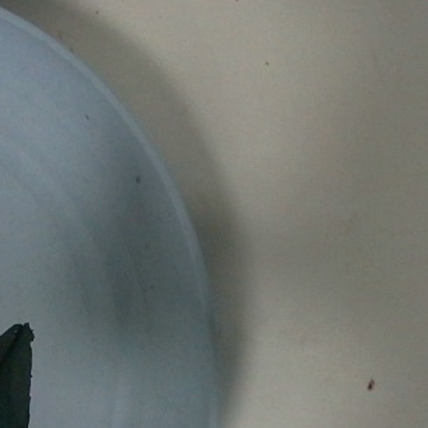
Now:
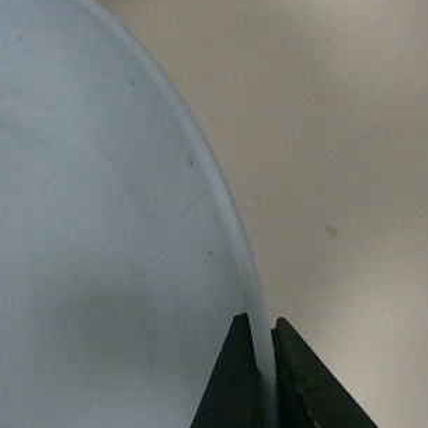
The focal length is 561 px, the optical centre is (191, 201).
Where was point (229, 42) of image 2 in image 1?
[259, 101]
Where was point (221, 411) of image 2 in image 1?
on the gripper
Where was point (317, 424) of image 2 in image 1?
on the gripper
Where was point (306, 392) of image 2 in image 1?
on the gripper
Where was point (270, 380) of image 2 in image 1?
on the gripper
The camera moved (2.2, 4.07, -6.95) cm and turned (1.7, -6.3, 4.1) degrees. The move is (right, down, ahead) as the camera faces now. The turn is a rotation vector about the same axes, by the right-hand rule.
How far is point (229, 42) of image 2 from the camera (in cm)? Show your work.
Match in image 1: (259, 101)
Lens distortion: small
With the camera's turn undone = (259, 101) rotated by (-1.7, 6.3, -4.1) degrees = (315, 109)
Shift in x = 315 − 229 = 86 px
Pixels from centre = 315 − 191 = 124 px
Depth = (focal length × move right − pixels from centre × move ahead) / shift = (561 × 2.2 − 124 × (-6.95)) / 86 = (1234.2 − (-861.8)) / 86 = 2096 / 86 = 24.4 cm
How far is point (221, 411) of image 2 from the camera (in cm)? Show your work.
Match in image 1: it moves with the camera, so can't triangulate
Depth ≈ 7.6 cm
